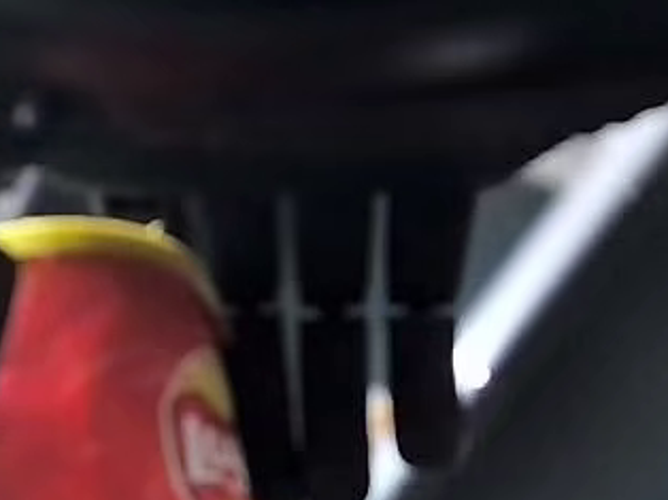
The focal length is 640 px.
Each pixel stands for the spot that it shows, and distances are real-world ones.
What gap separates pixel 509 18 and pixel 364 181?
27 mm

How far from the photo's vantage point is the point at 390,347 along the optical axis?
4.58 inches

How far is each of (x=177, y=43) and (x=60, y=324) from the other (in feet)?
0.15

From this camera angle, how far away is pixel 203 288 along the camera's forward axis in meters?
0.10

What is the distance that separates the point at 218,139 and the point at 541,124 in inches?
1.20

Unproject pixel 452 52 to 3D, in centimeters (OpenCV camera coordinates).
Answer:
(0.9, -1.6, 5.5)

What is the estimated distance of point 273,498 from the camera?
0.11m

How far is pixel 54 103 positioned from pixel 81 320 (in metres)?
0.04

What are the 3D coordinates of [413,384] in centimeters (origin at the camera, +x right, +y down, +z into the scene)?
(1.4, 2.4, 11.5)

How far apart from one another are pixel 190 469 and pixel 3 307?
29 mm

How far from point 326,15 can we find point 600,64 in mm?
24

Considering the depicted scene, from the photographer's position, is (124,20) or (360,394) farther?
(360,394)

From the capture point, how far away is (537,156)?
69 mm

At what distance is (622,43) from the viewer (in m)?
0.06

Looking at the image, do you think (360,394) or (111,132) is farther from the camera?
(360,394)

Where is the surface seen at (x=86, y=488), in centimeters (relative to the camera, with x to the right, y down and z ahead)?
(-2.8, 2.7, 7.0)

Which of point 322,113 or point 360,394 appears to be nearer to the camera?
point 322,113

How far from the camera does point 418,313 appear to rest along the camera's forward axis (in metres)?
0.12

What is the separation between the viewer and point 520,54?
0.183 feet

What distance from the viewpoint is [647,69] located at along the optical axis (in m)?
0.06

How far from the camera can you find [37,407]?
7.6 cm
